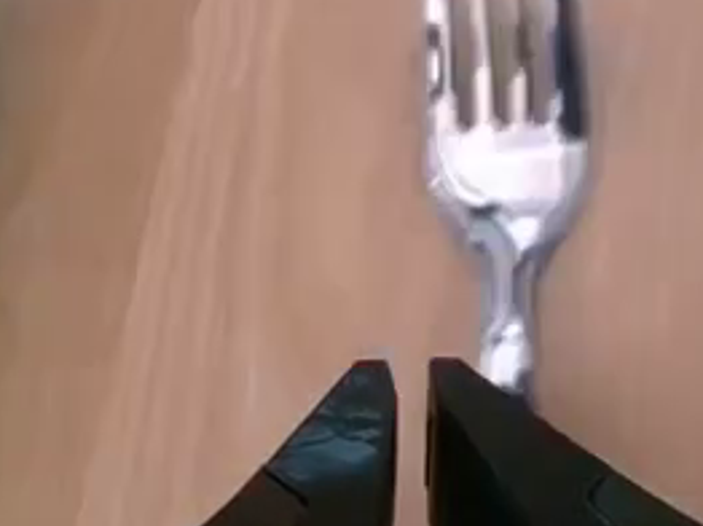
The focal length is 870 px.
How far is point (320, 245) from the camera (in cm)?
15.7
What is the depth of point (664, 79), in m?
0.144
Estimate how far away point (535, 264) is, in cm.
14.2
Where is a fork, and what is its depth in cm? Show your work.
Position in the image: (508, 154)
Opposite edges: (427, 101), (583, 101)
Apparent size = 583 − 427 = 156 px
Actual size ≈ 2.6 cm
Distance from the camera = focal length × actual size / apparent size = 870 × 2.6 / 156 = 14.5 cm
